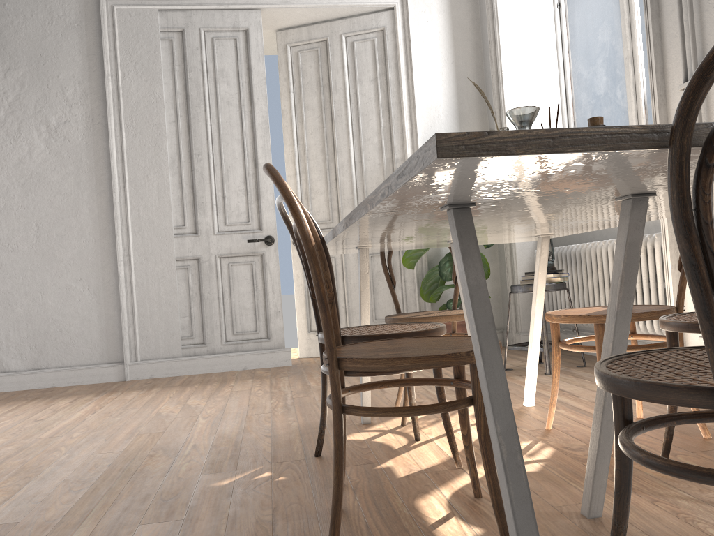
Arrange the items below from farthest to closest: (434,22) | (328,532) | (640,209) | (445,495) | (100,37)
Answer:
(434,22) > (100,37) > (445,495) > (328,532) > (640,209)

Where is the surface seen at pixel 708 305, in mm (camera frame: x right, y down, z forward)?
(425, 39, 749)

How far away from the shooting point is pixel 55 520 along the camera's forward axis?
1761mm

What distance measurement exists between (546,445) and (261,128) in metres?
3.52

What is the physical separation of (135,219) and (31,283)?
89cm

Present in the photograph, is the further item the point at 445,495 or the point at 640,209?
the point at 445,495

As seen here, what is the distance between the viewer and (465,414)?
1655 millimetres

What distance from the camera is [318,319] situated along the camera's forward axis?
7.21ft

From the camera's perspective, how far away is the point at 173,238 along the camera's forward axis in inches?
186

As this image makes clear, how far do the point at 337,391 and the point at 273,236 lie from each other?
357 cm

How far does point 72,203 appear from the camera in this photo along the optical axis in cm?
464

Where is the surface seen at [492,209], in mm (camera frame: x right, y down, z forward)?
(291, -136, 1325)

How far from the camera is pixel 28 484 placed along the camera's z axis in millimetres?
2136

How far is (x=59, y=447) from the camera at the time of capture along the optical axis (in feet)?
8.73

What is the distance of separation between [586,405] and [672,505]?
1.20m

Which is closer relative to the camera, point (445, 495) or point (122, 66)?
point (445, 495)

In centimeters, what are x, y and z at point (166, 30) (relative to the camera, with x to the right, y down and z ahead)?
(-147, -188, 479)

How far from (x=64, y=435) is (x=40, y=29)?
10.7 feet

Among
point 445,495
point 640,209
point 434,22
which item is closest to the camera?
point 640,209

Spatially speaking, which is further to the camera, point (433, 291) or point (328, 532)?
point (433, 291)

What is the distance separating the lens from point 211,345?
15.7 ft

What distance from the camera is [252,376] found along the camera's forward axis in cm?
438

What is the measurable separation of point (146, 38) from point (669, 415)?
15.4 ft
